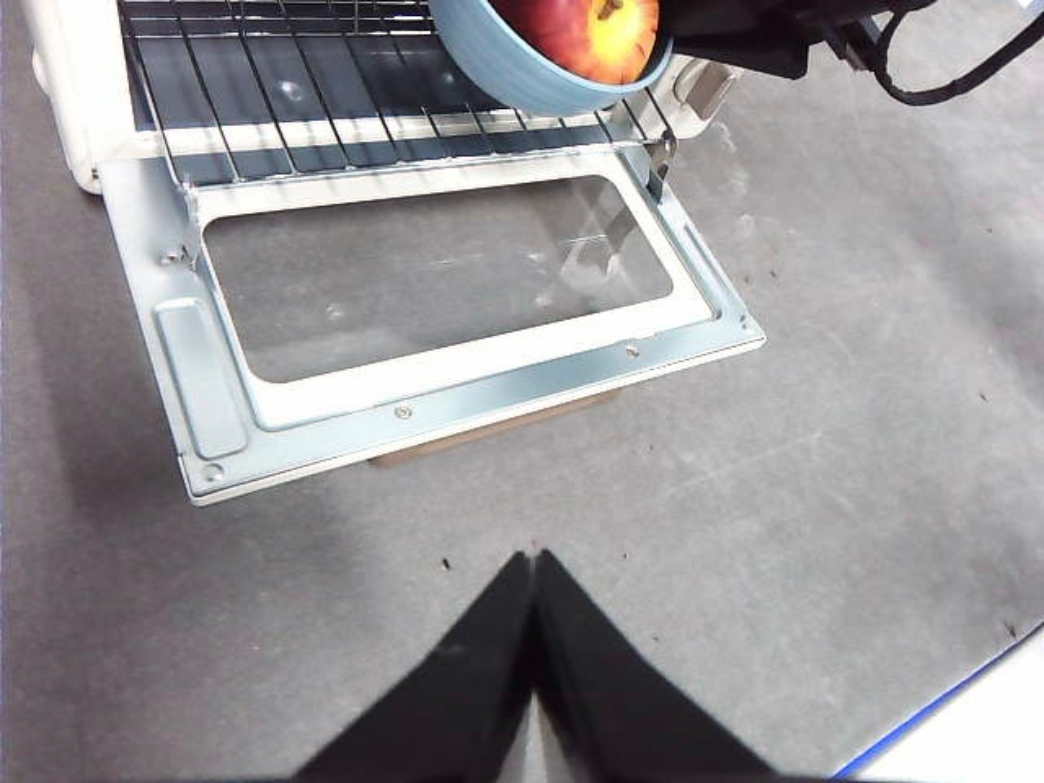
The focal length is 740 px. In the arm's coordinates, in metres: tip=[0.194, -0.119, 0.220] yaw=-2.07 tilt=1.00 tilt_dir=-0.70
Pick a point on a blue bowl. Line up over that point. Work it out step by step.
Blue bowl: at (491, 53)
Where the gripper would land: (382, 767)
Offset right in the image ≈ -0.002 m
Offset up in the image ≈ 0.250 m
Image right, in the arm's axes = (cos(yaw), sin(yaw)) = (cos(-2.07), sin(-2.07)) = (-0.479, -0.878)
Image up, in the arm's axes = (-sin(yaw), cos(yaw)) = (0.878, -0.479)
Move = offset right · image right + offset up · image up = -0.002 · (-0.479, -0.878) + 0.250 · (0.878, -0.479) = (0.220, -0.118) m
Goal = tip + move = (0.194, -0.119) + (0.220, -0.118) = (0.414, -0.237) m
Distance to move = √(0.220² + (-0.118)²) = 0.250 m
Lined up to begin with (within 0.02 m)? 0.250 ≥ 0.02, so no
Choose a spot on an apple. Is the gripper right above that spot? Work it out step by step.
Apple: at (599, 39)
Where the gripper would land: (382, 767)
Offset right in the image ≈ 0.043 m
Offset up in the image ≈ 0.264 m
Image right, in the arm's axes = (cos(yaw), sin(yaw)) = (cos(-2.07), sin(-2.07)) = (-0.479, -0.878)
Image up, in the arm's axes = (-sin(yaw), cos(yaw)) = (0.878, -0.479)
Move = offset right · image right + offset up · image up = 0.043 · (-0.479, -0.878) + 0.264 · (0.878, -0.479) = (0.211, -0.164) m
Goal = tip + move = (0.194, -0.119) + (0.211, -0.164) = (0.405, -0.283) m
Distance to move = √(0.211² + (-0.164)²) = 0.267 m
Lined up (within 0.02 m)? 0.267 ≥ 0.02, so no
